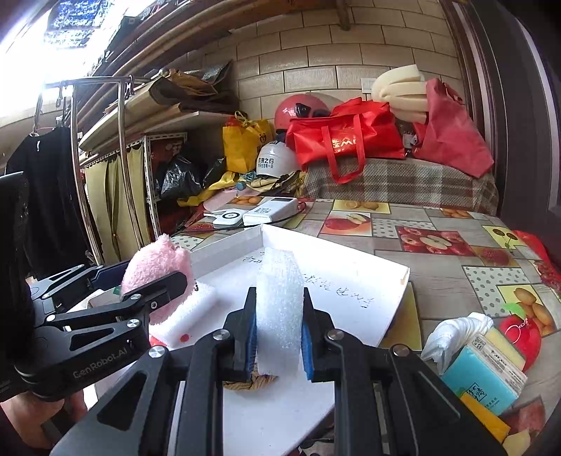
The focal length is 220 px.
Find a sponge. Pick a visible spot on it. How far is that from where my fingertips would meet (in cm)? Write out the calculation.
Where the fingertips would meet: at (279, 297), depth ~ 12.9 cm
Sponge: at (279, 303), depth ~ 8.9 cm
Forward = object depth - fingertip depth = 8.9 - 12.9 = -4.0 cm
Right of the fingertips ~ 0.0 cm
Down from the fingertips ~ -0.9 cm
Straight-line distance = sqrt(forward**2 + right**2 + down**2) = sqrt((-4.0)**2 + 0.0**2 + (-0.9)**2) = 4.1 cm
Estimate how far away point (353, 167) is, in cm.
66.1
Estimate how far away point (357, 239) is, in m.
0.38
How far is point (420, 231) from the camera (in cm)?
38.9
